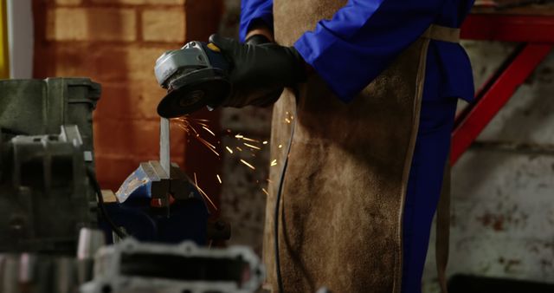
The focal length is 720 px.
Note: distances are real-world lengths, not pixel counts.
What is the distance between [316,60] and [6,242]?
0.62 m

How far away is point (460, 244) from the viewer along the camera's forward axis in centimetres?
208

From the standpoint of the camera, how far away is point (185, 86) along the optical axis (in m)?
1.01

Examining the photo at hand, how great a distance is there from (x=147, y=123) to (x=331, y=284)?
66 centimetres

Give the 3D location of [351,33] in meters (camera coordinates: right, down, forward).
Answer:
(0.12, -0.18, 1.14)

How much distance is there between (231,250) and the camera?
500 millimetres

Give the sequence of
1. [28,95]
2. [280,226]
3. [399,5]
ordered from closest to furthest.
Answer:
1. [28,95]
2. [399,5]
3. [280,226]

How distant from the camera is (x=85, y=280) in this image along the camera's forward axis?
21.0 inches

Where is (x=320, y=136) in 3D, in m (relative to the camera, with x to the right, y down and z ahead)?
(0.08, -0.02, 1.31)

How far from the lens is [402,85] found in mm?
1238

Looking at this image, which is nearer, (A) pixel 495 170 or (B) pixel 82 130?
(B) pixel 82 130

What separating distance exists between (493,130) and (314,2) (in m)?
0.93

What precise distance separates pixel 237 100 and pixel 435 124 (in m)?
0.36

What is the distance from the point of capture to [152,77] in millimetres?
1768

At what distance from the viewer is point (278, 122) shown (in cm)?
145

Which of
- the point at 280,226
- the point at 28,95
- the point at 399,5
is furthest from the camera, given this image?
the point at 280,226

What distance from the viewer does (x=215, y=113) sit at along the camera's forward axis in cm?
204

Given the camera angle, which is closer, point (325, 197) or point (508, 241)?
point (325, 197)

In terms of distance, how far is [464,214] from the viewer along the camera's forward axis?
6.77 feet

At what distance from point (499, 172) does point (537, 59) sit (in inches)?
13.4

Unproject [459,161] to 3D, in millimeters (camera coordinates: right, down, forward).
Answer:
(514, 43, 2039)

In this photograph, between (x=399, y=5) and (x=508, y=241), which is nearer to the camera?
(x=399, y=5)
